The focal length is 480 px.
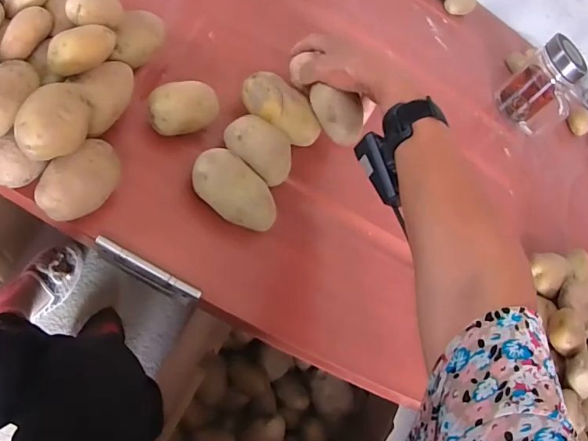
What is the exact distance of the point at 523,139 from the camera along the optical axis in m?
0.731

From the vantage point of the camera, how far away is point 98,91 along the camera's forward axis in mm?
393

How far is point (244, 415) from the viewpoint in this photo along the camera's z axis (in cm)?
67.6

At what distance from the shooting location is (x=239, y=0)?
599 mm

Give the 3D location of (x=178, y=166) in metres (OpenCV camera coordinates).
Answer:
(-0.115, -0.054, 0.468)

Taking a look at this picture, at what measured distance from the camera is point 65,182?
360 mm

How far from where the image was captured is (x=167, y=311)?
801 millimetres

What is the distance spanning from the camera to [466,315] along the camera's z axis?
29.9cm

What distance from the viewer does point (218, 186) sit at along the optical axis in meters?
0.432

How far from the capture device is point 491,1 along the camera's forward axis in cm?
85.1
